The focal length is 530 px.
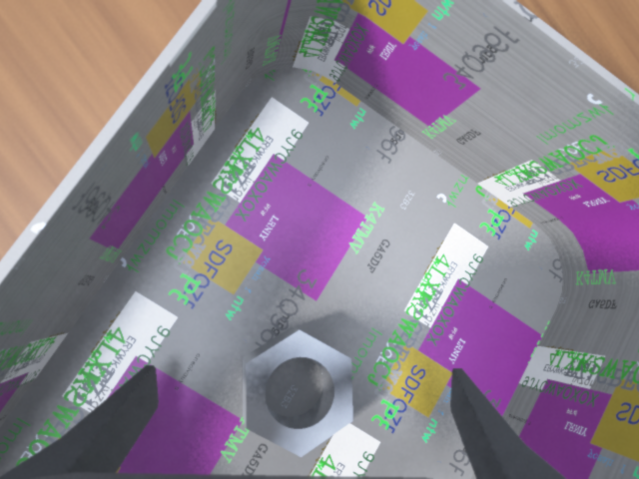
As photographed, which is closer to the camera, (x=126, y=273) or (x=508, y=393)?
(x=126, y=273)

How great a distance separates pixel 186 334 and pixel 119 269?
29 millimetres

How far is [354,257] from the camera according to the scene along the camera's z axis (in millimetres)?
183

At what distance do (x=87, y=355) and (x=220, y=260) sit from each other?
4.9cm

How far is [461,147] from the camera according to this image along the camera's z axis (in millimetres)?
178

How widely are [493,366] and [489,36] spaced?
115 millimetres

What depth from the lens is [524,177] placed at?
6.79 inches

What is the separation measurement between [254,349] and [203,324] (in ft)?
0.060

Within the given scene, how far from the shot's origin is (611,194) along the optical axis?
154 mm

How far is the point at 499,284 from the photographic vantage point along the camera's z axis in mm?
192

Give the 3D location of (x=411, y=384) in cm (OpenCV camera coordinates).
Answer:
(3.2, 5.0, 18.2)

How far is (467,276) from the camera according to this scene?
0.190 metres

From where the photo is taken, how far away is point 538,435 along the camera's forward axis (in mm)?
165

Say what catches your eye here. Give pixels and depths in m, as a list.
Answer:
- nut [309, 422]: 0.161 m
- bin [372, 245]: 0.184 m

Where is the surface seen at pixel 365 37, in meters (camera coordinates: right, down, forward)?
(0.014, -0.059, 0.154)

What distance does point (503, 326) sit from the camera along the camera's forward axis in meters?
0.191
